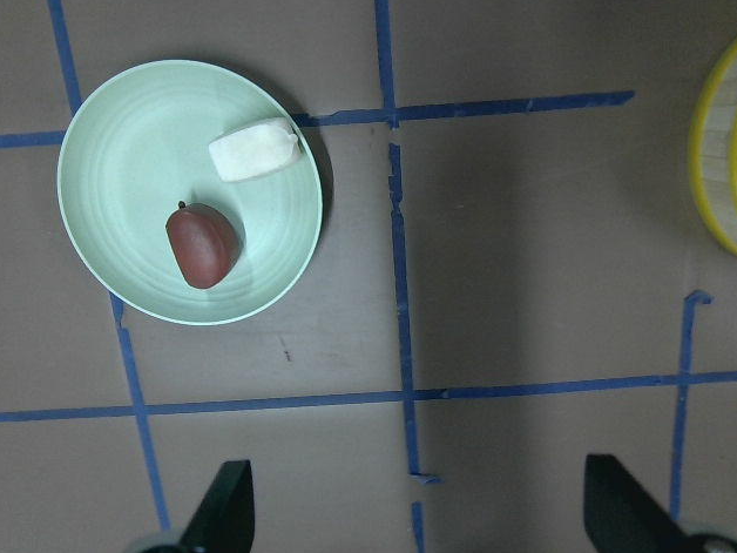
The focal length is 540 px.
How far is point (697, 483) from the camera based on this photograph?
50.2 cm

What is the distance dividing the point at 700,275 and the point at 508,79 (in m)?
0.23

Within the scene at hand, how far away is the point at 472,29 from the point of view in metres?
0.40

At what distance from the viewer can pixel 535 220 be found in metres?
0.44

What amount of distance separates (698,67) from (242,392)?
0.45 meters

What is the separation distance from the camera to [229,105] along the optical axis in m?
0.41

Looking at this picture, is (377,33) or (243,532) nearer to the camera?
(243,532)

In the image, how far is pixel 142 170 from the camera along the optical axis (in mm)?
428

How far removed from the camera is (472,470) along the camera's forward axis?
502mm

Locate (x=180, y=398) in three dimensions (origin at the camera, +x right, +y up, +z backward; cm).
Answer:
(-16.8, -10.9, -48.7)

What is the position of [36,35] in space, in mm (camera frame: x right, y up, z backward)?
(-247, 180, -407)

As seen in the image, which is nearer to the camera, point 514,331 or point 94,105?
point 94,105

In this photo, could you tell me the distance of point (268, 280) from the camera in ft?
1.45

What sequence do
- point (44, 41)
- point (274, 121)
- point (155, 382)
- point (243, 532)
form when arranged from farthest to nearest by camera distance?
point (155, 382) → point (44, 41) → point (274, 121) → point (243, 532)

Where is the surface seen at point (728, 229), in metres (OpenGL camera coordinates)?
(0.270, 0.035, -0.406)

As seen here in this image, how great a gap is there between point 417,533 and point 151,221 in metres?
0.38

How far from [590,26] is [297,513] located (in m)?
0.48

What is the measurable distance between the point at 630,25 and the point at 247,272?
1.141 feet

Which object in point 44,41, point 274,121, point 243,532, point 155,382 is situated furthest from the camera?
point 155,382

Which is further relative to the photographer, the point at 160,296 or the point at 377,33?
the point at 160,296

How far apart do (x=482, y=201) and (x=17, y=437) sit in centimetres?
46.8

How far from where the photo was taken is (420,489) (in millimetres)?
508

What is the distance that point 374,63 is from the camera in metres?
0.41
